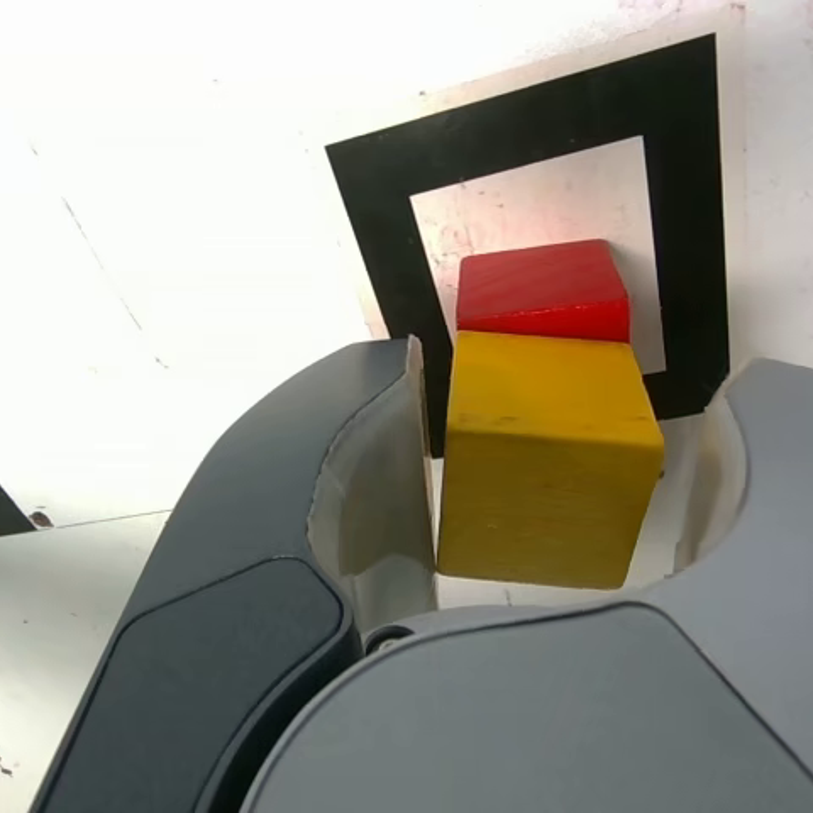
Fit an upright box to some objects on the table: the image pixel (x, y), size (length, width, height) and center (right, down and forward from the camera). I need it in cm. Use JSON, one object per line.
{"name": "red cube", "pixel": [576, 290], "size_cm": [3.9, 1.0, 4.2], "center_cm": [3.3, -3.2, 16.6]}

